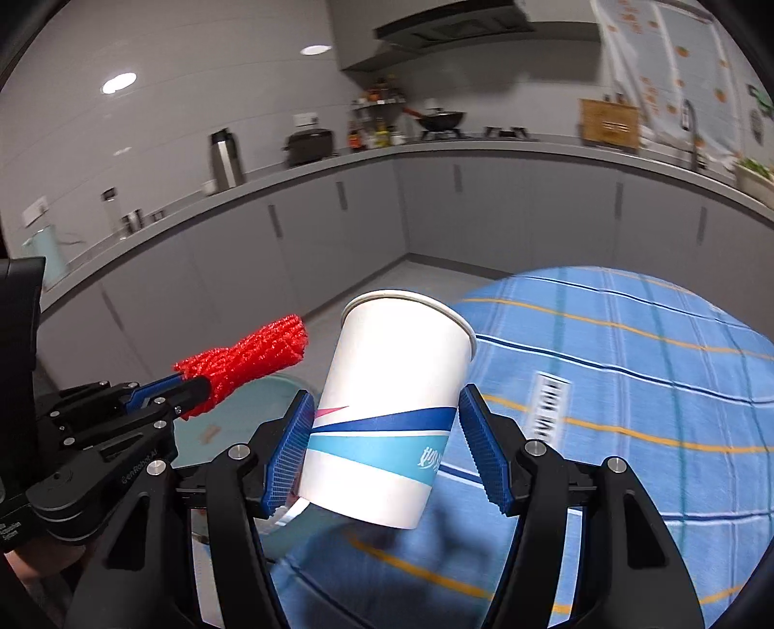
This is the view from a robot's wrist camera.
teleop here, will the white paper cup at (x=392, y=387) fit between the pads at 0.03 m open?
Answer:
No.
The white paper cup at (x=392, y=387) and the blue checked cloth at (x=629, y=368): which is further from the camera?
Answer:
blue checked cloth
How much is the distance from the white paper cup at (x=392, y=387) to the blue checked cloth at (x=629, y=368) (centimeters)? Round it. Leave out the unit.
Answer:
30
